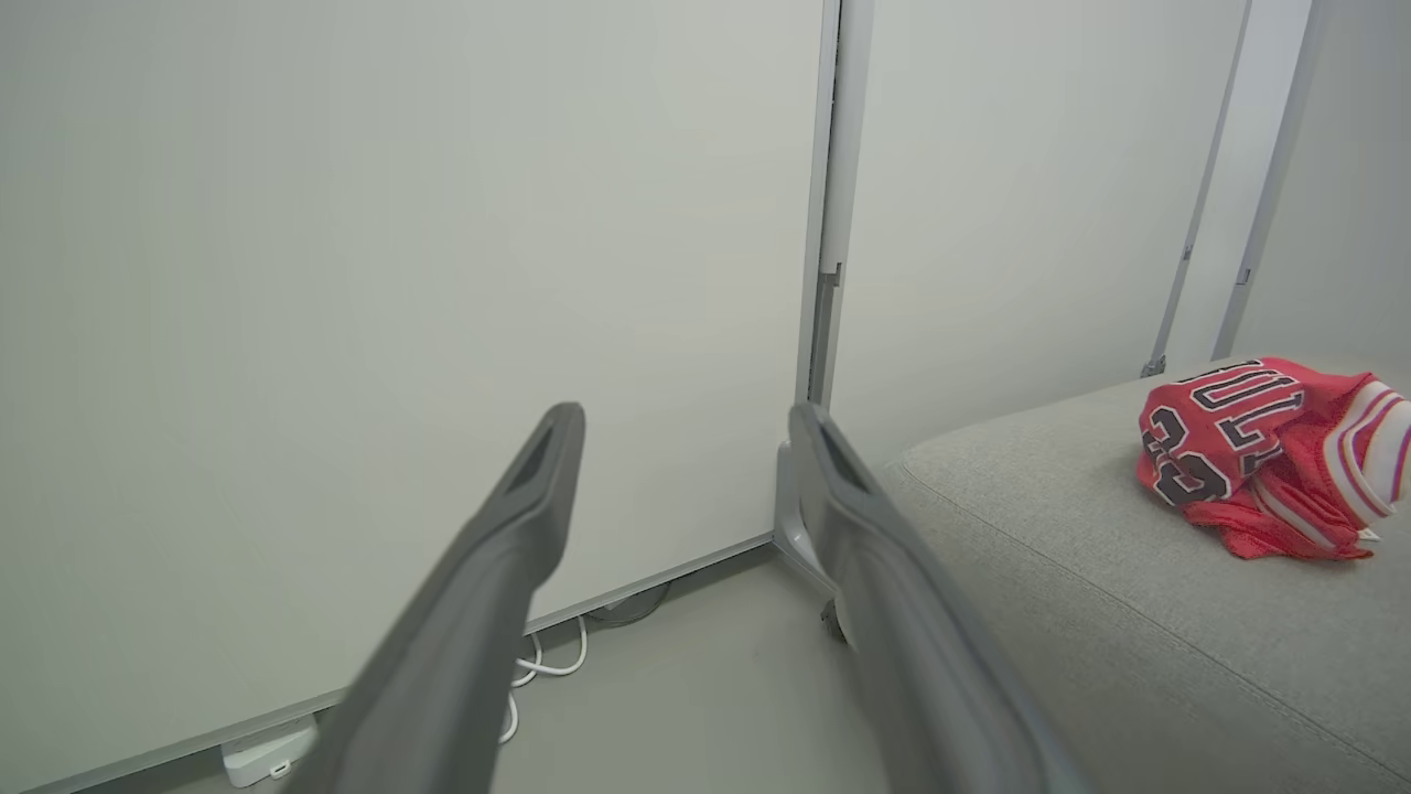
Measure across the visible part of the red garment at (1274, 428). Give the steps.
True size ≈ 14.5 cm
Opposite edges: (1274, 358), (1274, 553)
Size in the image = 553 - 358 = 195 px
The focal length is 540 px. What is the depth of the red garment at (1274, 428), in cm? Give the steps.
Depth = focal length × true size / size in the image = 540 × 14.5 / 195 = 40.2 cm
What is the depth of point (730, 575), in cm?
90.2
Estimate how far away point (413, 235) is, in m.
0.504
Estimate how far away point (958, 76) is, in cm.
75.8
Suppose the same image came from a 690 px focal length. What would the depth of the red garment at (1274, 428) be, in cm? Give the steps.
Depth = focal length × true size / size in the image = 690 × 14.5 / 195 = 51.3 cm
